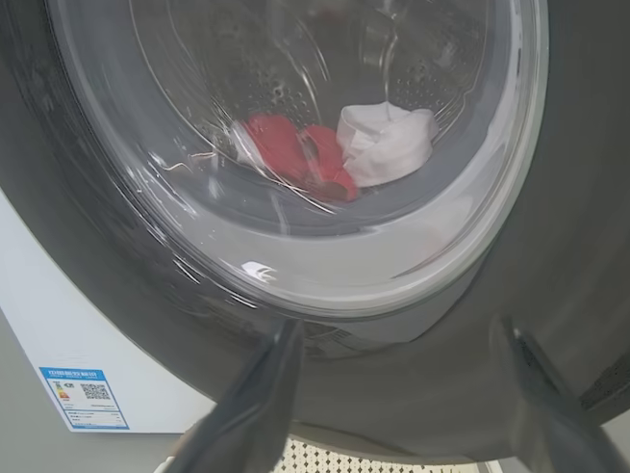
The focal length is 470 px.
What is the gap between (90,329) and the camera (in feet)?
1.601

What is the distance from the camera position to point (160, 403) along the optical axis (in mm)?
545

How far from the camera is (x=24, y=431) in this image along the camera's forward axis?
0.624 m

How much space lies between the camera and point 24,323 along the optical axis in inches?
19.39

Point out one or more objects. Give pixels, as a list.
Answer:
- glass (381, 144)
